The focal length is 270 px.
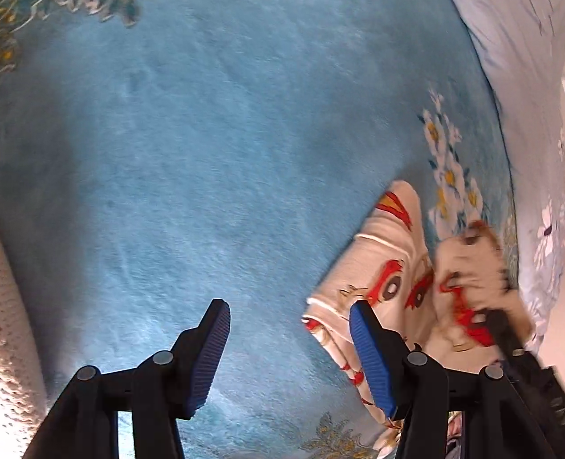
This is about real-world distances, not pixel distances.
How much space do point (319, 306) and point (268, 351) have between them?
54 mm

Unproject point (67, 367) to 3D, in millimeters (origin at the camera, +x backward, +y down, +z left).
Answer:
(-125, 92, 144)

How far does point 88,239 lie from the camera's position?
0.416 ft

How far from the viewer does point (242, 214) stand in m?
0.173

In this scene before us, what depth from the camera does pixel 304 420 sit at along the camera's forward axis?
0.231 m

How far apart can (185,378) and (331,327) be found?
5.25 inches

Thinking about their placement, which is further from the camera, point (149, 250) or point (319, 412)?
point (319, 412)

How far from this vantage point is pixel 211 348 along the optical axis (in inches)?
3.56

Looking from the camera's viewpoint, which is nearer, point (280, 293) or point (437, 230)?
point (280, 293)

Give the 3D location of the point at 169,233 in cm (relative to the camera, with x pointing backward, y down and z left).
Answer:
(-15.0, 0.2, 6.5)

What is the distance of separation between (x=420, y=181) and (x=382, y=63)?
0.406ft

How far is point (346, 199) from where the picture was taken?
20.9cm

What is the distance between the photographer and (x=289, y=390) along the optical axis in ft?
0.695

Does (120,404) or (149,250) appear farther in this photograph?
(149,250)

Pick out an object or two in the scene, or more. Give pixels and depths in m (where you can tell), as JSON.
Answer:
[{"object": "pale blue floral quilt", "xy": [522, 53]}, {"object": "cream garment", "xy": [389, 275], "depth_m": 0.190}]

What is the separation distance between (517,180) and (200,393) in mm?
618

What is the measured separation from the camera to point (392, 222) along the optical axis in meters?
0.195

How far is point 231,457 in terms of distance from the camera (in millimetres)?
197
